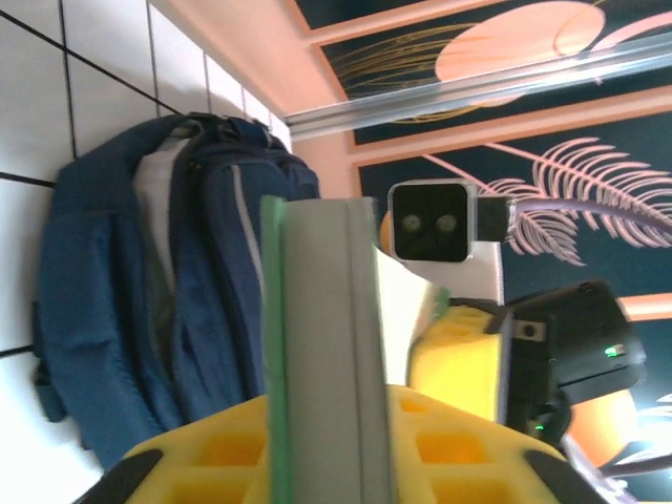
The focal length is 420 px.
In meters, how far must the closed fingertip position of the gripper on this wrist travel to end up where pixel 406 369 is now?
0.05

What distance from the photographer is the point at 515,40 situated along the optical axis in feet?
2.09

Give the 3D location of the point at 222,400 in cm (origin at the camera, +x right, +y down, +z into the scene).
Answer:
(-8.0, 10.5, 29.6)

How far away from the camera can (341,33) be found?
1.847 ft

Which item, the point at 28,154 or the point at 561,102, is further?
the point at 561,102

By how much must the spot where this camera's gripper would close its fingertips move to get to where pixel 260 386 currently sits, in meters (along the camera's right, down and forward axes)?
(-0.057, 0.066, 0.221)

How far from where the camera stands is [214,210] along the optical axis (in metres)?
0.31

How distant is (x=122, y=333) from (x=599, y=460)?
30.21 inches

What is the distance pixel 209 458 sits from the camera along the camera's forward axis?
0.07 m

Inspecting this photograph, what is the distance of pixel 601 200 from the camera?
0.72 metres

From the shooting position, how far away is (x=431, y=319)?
0.16 meters

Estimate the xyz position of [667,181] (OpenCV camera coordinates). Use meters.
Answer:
(0.563, -0.124, 0.694)

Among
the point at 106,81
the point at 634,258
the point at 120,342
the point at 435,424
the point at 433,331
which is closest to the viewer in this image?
the point at 435,424

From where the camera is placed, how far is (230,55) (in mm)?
552

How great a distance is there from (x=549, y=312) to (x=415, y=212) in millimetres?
113

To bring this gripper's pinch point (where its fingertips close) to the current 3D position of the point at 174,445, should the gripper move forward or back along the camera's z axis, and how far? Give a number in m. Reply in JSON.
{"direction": "back", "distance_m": 0.028}

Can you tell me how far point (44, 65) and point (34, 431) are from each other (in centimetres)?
22.8

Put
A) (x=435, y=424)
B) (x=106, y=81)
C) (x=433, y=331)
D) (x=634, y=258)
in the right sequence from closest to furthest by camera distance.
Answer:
(x=435, y=424)
(x=433, y=331)
(x=106, y=81)
(x=634, y=258)

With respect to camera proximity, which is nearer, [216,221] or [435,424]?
[435,424]

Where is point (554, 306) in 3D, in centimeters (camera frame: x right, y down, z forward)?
(13.7, 3.2, 25.6)

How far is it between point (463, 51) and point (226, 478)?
72.7 centimetres

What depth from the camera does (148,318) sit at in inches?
9.46

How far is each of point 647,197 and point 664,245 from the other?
85mm

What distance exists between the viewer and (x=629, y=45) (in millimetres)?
682

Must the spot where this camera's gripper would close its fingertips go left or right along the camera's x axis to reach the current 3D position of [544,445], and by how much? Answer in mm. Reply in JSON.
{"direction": "right", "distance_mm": 32}

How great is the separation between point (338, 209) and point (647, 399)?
88.3 cm
